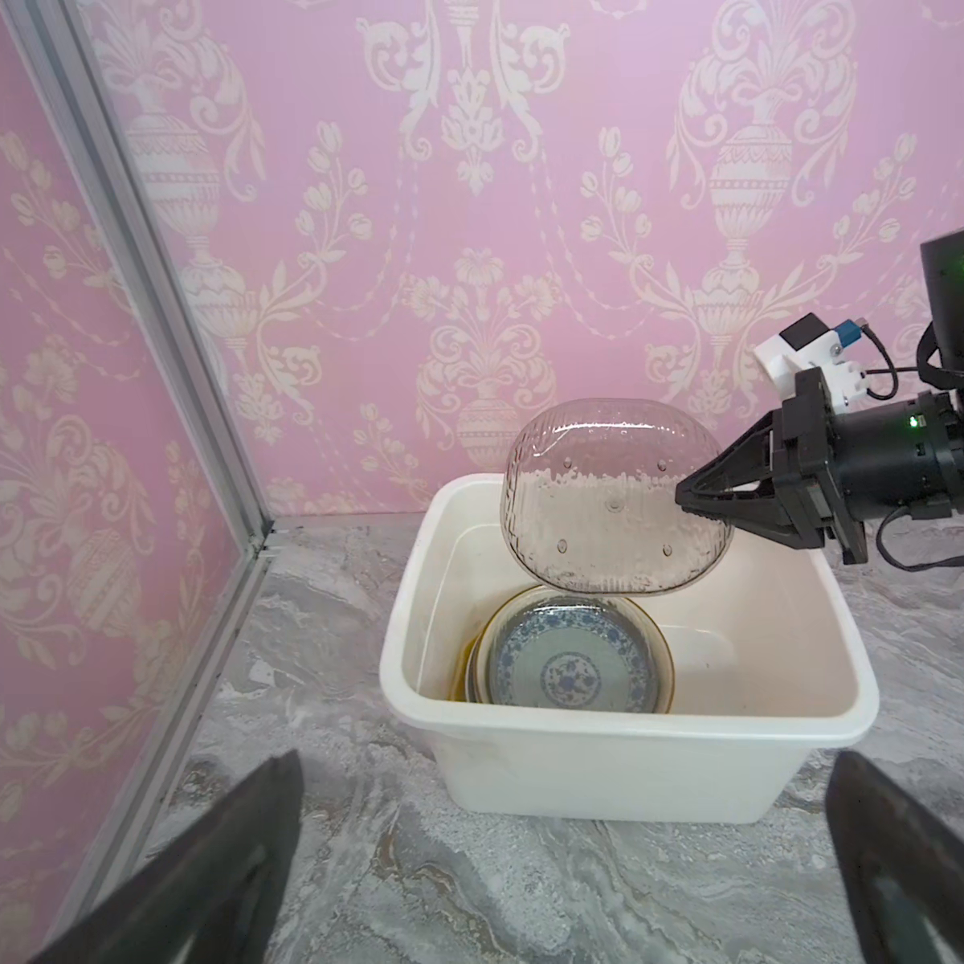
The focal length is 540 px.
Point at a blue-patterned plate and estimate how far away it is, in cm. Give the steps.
Location: (572, 651)
Endpoints: (480, 643), (668, 655)
Size in pixels = √((668 − 480)² + (655 − 643)²) = 188 px
Real size ≈ 17.2 cm
Distance from the camera = focal length × real size / size in pixels = 540 × 17.2 / 188 = 49.4 cm
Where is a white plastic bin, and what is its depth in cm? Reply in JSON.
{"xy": [775, 680], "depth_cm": 48.0}
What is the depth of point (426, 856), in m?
0.433
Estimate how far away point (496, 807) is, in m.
0.445
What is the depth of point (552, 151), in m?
0.522
